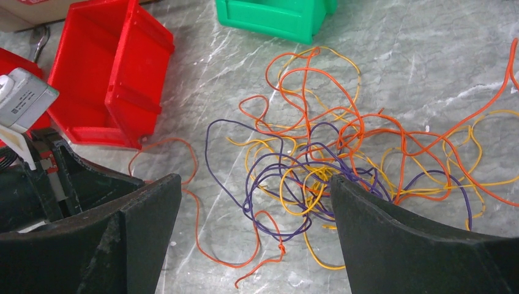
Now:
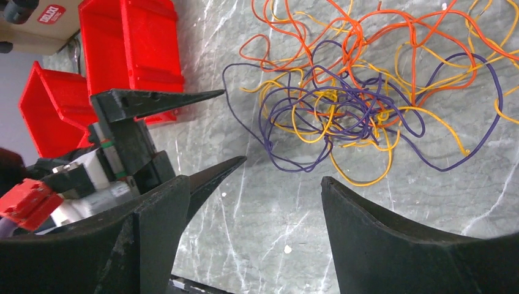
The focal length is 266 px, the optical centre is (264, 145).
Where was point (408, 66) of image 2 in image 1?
[392, 167]
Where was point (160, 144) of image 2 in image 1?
[112, 167]
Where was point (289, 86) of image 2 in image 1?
[281, 153]
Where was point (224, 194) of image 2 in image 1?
[173, 243]
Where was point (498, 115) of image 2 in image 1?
hidden
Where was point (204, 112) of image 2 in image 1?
[177, 149]
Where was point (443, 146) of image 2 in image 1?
hidden
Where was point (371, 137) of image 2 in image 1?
hidden
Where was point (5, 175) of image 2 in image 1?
out of view
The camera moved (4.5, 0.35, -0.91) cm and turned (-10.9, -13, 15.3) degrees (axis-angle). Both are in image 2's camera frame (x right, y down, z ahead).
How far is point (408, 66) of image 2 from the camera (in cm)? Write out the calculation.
Match in image 1: (392, 167)
Lens distortion: small
Without the rotation = (392, 167) rotated by (10.9, 13, -15.3) degrees = (474, 66)
Shift in x = 474 - 408 = 66 px
Pixels from centre = 474 - 264 = 210 px
Depth = (focal length · move right - pixels from centre · move ahead) / shift = (266 · 4.5 - 210 · (-0.91)) / 66 = (1197 - (-191.1)) / 66 = 1388.1 / 66 = 21.0 cm
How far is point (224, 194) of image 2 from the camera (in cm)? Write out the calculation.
Match in image 1: (173, 243)
Lens distortion: small
Without the rotation = (173, 243) rotated by (10.9, 13, -15.3) degrees = (259, 197)
Shift in x = 259 - 224 = 35 px
Pixels from centre = 259 - 264 = -5 px
Depth = (focal length · move right - pixels from centre · move ahead) / shift = (266 · 4.5 - (-5) · (-0.91)) / 35 = (1197 - 4.55) / 35 = 1192.45 / 35 = 34.1 cm
